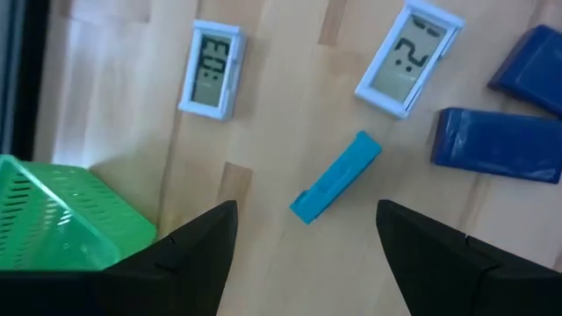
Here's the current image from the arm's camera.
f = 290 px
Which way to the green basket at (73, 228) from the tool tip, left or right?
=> left
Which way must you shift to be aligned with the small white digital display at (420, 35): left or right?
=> right
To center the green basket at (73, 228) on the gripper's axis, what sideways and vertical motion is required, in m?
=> left by 0.20 meters and down by 0.09 meters
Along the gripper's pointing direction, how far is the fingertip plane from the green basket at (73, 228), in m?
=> 0.12 meters
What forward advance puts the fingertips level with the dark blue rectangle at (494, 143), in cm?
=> 5 centimeters
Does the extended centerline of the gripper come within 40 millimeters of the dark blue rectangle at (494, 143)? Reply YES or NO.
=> NO
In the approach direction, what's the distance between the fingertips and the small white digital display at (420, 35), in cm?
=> 8 centimeters
